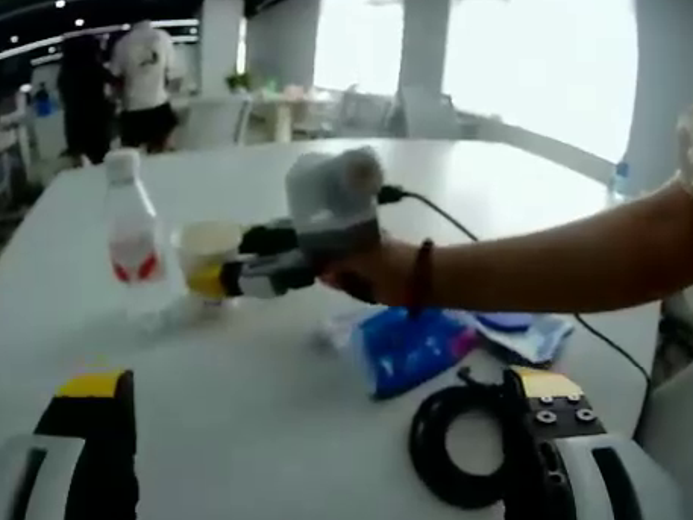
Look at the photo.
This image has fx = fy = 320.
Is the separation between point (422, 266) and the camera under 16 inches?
Yes
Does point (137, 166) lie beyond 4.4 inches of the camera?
Yes
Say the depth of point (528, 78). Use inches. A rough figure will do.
74
